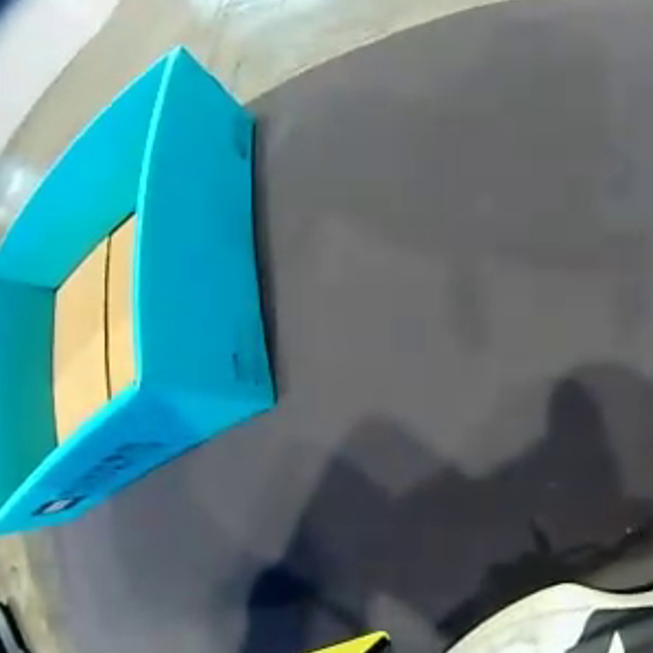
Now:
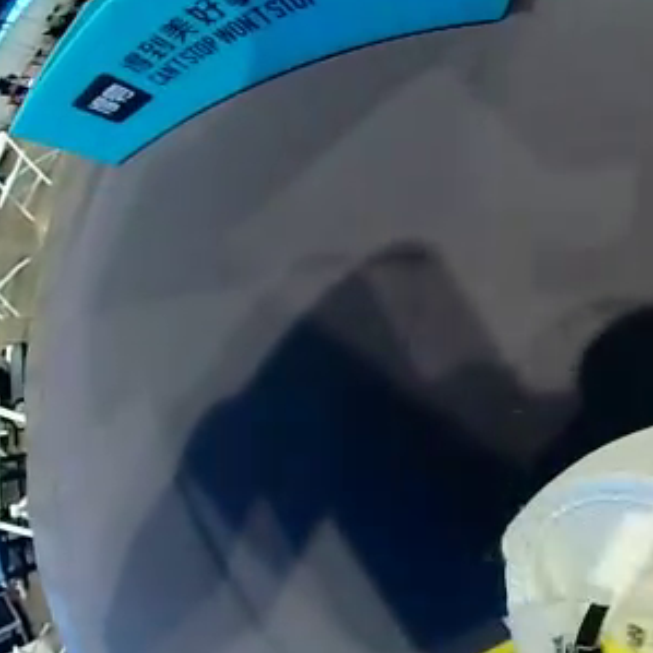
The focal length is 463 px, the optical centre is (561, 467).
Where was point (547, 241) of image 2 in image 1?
[369, 566]
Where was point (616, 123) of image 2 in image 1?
[370, 478]
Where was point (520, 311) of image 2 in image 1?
[375, 606]
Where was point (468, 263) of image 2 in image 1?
[339, 588]
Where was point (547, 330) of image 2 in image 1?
[391, 611]
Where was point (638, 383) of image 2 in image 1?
[444, 621]
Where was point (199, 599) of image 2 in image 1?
out of view
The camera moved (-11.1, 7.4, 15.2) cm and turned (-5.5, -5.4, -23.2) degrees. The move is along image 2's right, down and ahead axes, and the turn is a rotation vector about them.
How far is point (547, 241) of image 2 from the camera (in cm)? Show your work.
Match in image 1: (369, 566)
Lens distortion: too large to triangulate
Depth: about 16.1 cm
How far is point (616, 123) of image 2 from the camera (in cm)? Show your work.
Match in image 1: (370, 478)
Lens distortion: too large to triangulate
Depth: about 15.0 cm
